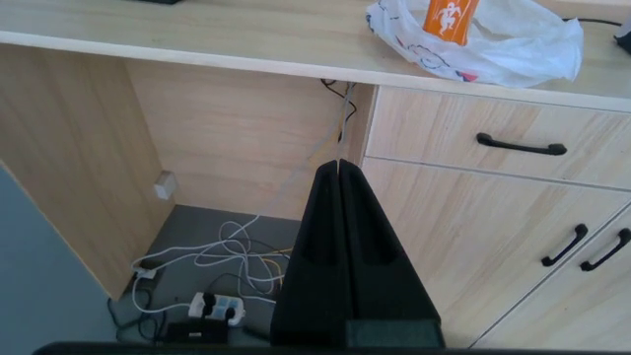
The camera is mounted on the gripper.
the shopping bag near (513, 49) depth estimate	39.0 centimetres.
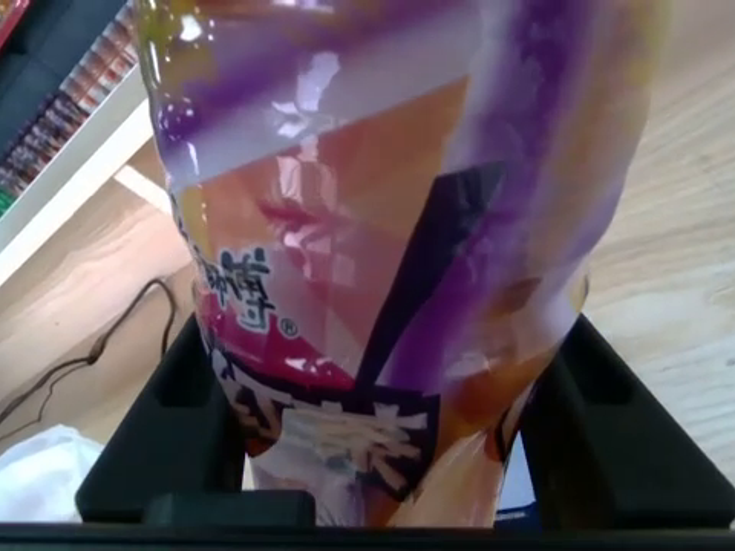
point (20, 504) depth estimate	37.4 centimetres.
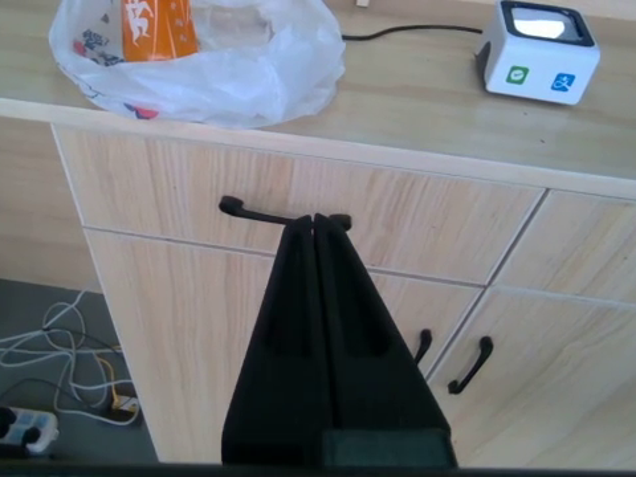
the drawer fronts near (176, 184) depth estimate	43.0 centimetres.
